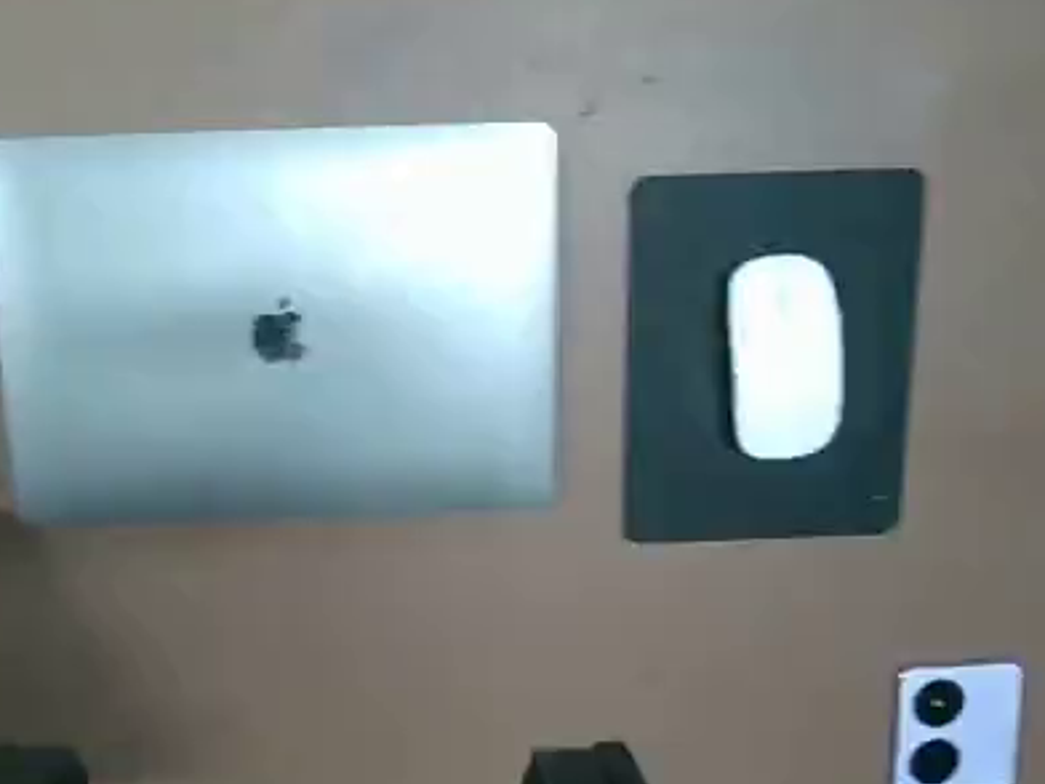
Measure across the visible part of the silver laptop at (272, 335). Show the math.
Real size: about 21.0 cm
Opposite edges: (267, 131), (277, 514)
Size in the image = sqrt((277 - 267)^2 + (514 - 131)^2) = 383 px
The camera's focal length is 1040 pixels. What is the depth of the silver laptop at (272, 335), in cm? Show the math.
Distance = focal length * real size / size in the image = 1040 * 21.0 / 383 = 57.0 cm
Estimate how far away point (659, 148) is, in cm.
55.2
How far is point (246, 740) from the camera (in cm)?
62.6
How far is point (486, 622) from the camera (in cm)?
61.1
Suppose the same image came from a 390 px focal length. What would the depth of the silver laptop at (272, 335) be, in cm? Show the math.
Distance = focal length * real size / size in the image = 390 * 21.0 / 383 = 21.4 cm
